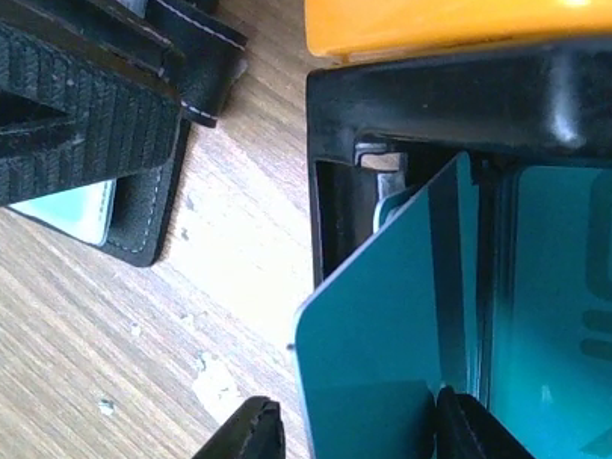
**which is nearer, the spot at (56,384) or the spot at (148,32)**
The spot at (148,32)

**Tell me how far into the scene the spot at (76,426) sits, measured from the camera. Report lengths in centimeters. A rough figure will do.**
18 centimeters

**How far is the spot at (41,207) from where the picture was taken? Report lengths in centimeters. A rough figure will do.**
15 centimeters

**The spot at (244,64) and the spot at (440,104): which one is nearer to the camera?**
The spot at (440,104)

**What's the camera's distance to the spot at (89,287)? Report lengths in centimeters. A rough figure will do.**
17 centimeters

